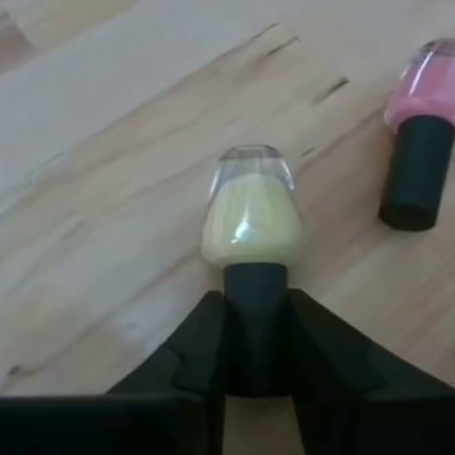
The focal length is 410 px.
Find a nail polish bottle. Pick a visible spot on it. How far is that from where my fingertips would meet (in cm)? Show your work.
Where the fingertips would meet: at (257, 303), depth ~ 11.0 cm
Nail polish bottle: at (432, 106), depth ~ 11.1 cm
Forward = object depth - fingertip depth = 11.1 - 11.0 = 0.1 cm
Right of the fingertips ~ 4.8 cm
Down from the fingertips ~ -5.3 cm
Total distance = sqrt(forward**2 + right**2 + down**2) = sqrt(0.1**2 + 4.8**2 + (-5.3)**2) = 7.2 cm
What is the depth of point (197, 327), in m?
0.082
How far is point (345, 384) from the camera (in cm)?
6.1
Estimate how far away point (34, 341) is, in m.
0.096
